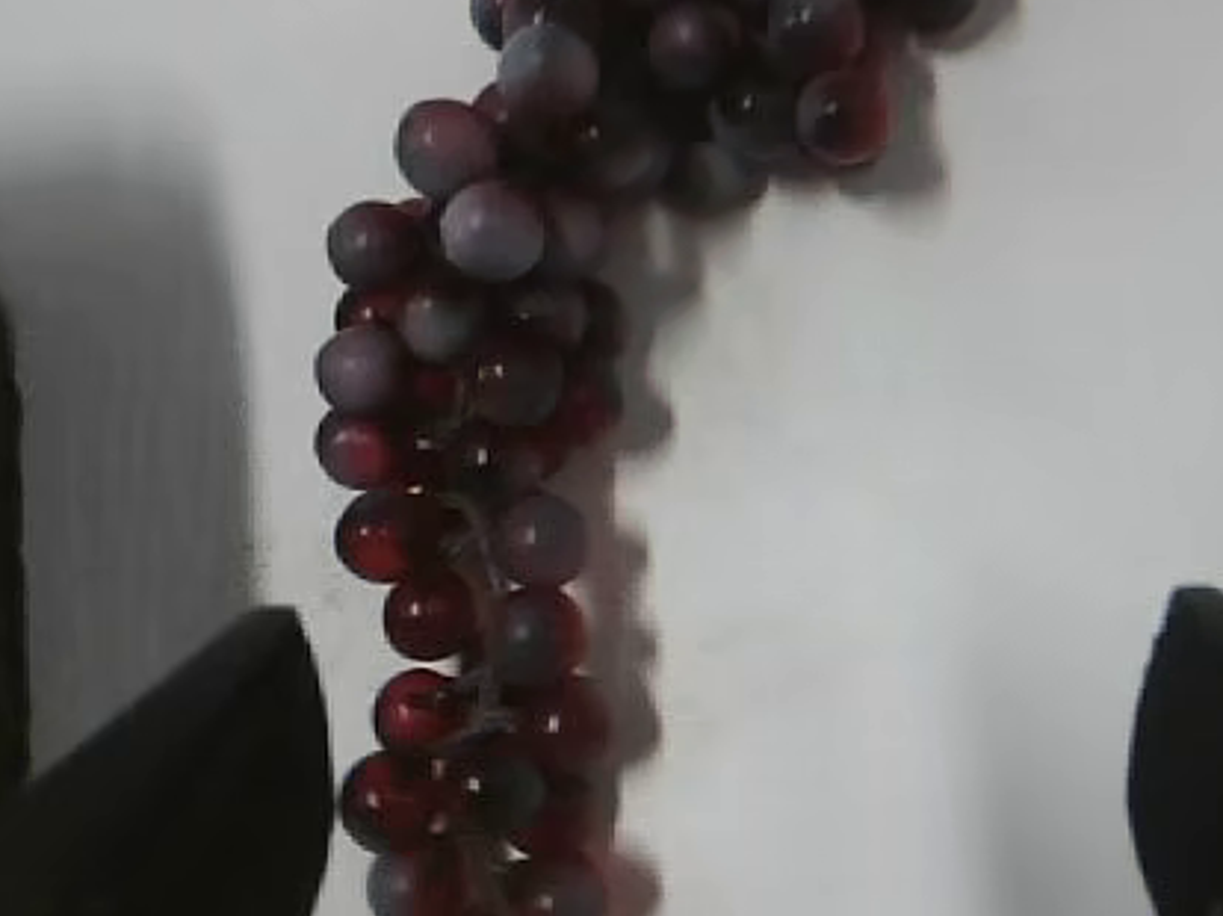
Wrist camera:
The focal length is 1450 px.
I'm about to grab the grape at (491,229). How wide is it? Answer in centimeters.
1.8 centimeters
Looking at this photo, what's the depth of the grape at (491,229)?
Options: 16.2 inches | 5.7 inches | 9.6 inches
9.6 inches
